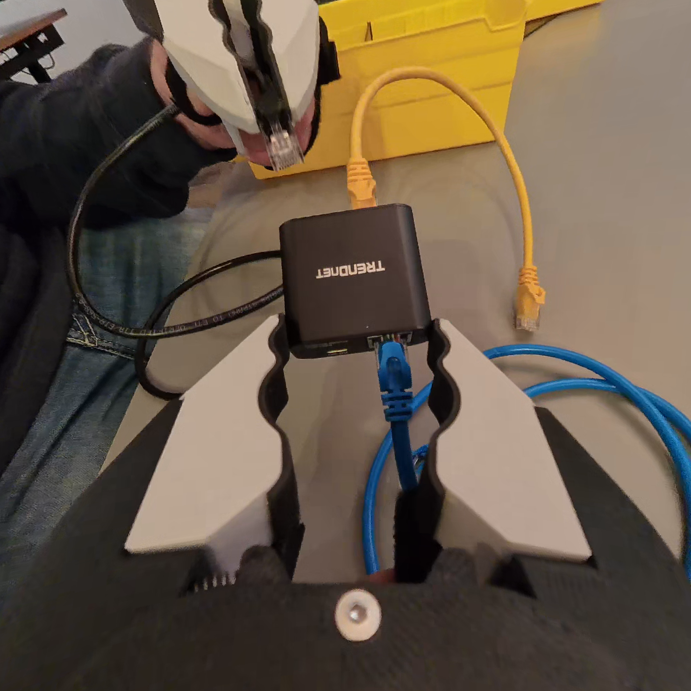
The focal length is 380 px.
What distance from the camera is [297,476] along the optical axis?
0.206 m

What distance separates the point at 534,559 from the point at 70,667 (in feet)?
0.218

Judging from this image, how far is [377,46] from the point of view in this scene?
0.321m

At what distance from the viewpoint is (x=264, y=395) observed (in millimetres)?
95

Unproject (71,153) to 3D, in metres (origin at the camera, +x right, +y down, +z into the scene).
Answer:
(-0.224, -0.157, 0.322)

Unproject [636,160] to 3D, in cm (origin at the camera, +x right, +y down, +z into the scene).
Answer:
(24.5, -15.4, 31.4)

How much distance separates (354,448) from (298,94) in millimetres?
168

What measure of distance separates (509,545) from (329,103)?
39.8 centimetres

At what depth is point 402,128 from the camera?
1.231ft

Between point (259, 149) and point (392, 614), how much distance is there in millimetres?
270

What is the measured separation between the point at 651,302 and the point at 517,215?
122mm

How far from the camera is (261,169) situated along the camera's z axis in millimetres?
422

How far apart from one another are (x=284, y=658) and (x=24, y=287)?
0.391m

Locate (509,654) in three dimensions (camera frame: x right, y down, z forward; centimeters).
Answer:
(2.0, 3.8, 4.4)

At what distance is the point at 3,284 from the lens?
1.033ft

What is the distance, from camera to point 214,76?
6.04 inches

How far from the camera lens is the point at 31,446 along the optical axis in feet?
0.951

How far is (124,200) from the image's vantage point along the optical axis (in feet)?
1.161
